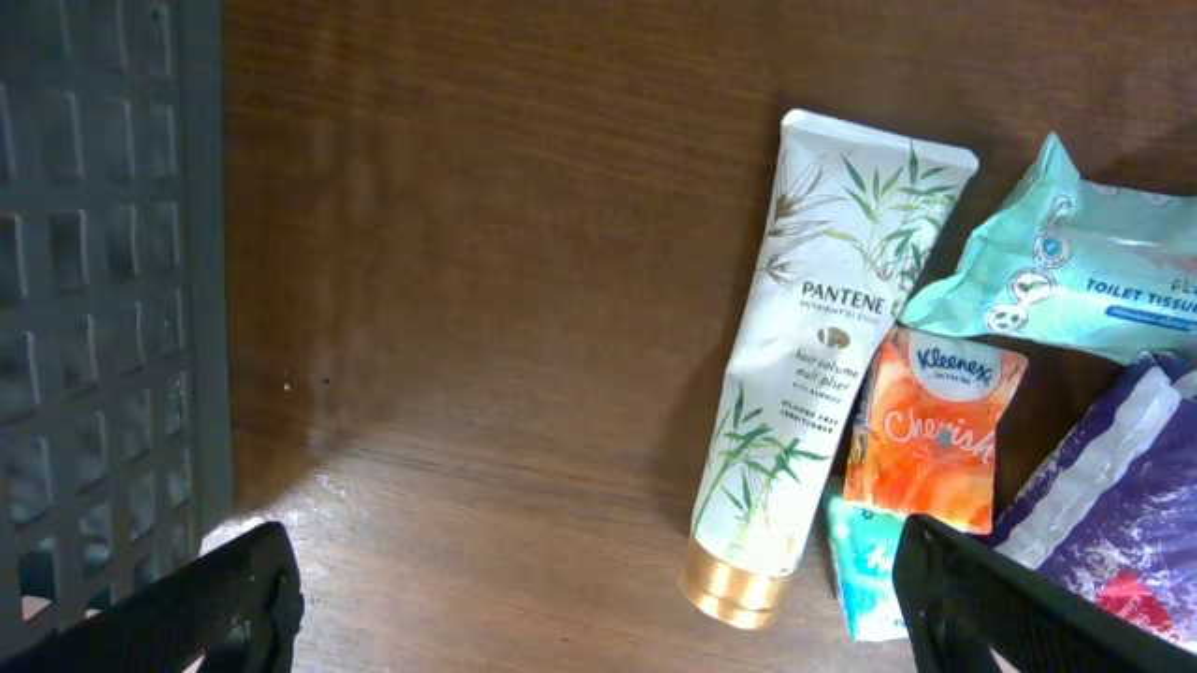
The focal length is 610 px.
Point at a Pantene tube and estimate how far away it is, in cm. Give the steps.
Pixel: (866, 184)
Edge pixels: (765, 625), (882, 132)
Span in the image = √((882 - 765)² + (625 - 132)²) = 507 px
Actual span ≈ 21.1 cm
Depth = focal length × actual span / span in the image = 610 × 21.1 / 507 = 25.4 cm
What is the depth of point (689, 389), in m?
0.29
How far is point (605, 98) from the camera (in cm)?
25.9
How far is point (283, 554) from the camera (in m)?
0.09
